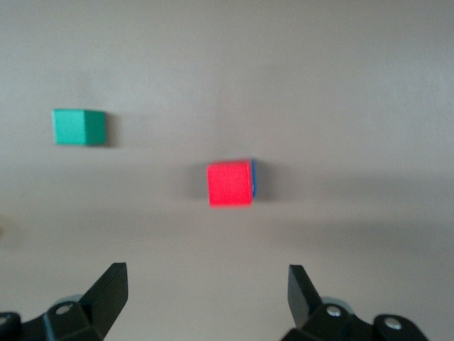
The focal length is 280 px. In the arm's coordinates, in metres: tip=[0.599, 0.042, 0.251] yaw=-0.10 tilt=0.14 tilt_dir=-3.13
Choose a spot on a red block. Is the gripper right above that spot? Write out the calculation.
Red block: pixel (230, 184)
Where the gripper would land: (237, 205)
Gap right in the image ≈ -0.008 m
Gap up in the image ≈ 0.024 m
Image right, in the arm's axes = (cos(yaw), sin(yaw)) = (cos(-0.10), sin(-0.10)) = (0.995, -0.100)
Image up, in the arm's axes = (-sin(yaw), cos(yaw)) = (0.100, 0.995)
Move = gap right * image right + gap up * image up = -0.008 * (0.995, -0.100) + 0.024 * (0.100, 0.995) = (-0.006, 0.025) m
Target = tip + move = (0.599, 0.042) + (-0.006, 0.025) = (0.593, 0.067) m
Length of the move = sqrt((-0.006)^2 + 0.025^2) = 0.026 m
Lined up (within 0.02 m)? 0.026 >= 0.02, so no
